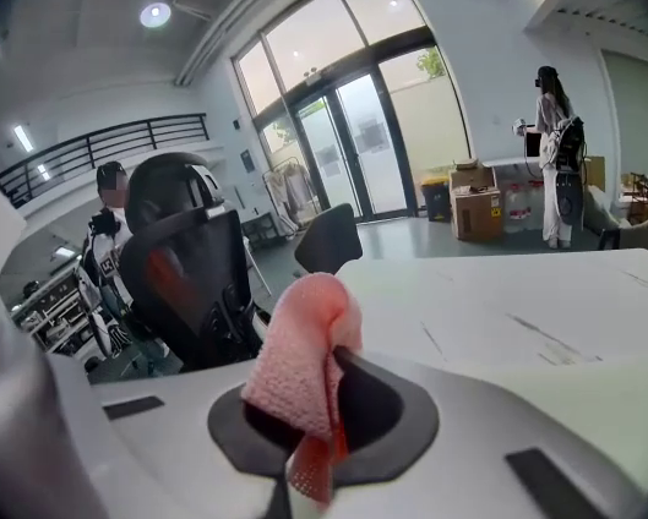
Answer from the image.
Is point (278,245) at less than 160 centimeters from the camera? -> no
